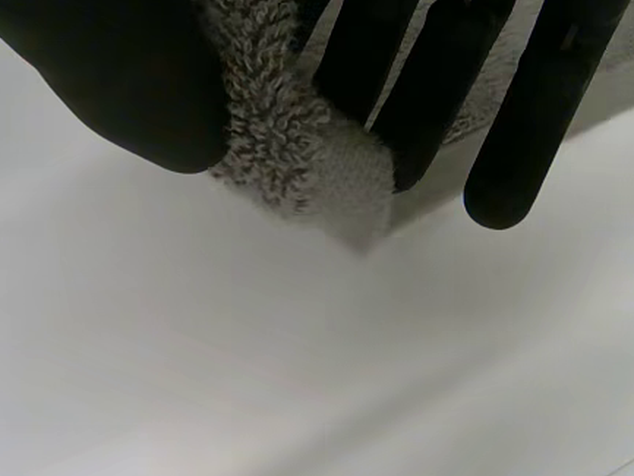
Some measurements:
- Work out how far the spot at (x=3, y=88) is from the camera's viewpoint.
- around 24.2 cm
- If you stretched a string from the spot at (x=565, y=435) straight to the spot at (x=91, y=399), how long would it be?
- around 21.5 cm
- If you measured straight from the spot at (x=3, y=88) to the spot at (x=486, y=459) with a ruler, what would you get?
- around 27.0 cm
- What's the distance from my viewpoint to the spot at (x=24, y=257)?
- around 24.5 cm
- What's the z-distance of the spot at (x=565, y=440) from the camera?
- around 27.2 cm
- Compute the norm of the vector from the spot at (x=24, y=257) to the spot at (x=565, y=440).
- around 25.7 cm
